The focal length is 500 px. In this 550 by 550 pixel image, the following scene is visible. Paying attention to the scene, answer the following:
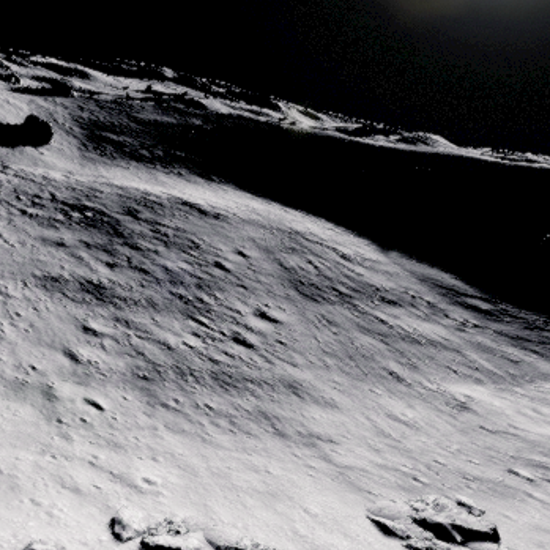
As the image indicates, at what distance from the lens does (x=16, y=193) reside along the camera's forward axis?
1272 inches

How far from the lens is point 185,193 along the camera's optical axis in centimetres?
4455

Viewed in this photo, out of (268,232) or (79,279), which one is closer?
(79,279)

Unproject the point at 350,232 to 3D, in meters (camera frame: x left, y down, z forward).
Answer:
(-6.66, -4.11, 45.69)

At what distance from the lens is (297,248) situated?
118 ft

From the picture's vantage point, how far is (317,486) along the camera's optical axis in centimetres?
1400

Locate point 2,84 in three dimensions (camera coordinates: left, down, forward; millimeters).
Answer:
(37361, -26010, 63403)

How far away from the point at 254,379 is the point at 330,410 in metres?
2.89

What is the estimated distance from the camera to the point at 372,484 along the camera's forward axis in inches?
580

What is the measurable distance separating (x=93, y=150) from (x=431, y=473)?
47.3m

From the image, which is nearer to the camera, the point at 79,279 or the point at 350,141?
the point at 79,279

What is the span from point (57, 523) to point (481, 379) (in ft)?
65.9

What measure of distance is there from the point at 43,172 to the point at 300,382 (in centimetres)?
3032

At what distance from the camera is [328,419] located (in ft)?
59.9

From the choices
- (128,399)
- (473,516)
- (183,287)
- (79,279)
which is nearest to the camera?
(473,516)

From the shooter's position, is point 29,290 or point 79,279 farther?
point 79,279

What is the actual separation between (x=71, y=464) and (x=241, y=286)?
15945 millimetres

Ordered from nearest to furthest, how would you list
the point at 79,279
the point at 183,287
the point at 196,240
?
the point at 79,279
the point at 183,287
the point at 196,240

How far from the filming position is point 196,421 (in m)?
16.0

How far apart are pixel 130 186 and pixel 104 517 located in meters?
34.6

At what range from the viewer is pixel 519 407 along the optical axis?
883 inches

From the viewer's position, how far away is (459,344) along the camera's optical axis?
28.2 meters

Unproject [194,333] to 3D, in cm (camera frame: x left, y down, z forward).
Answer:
(341, 225, 2153)
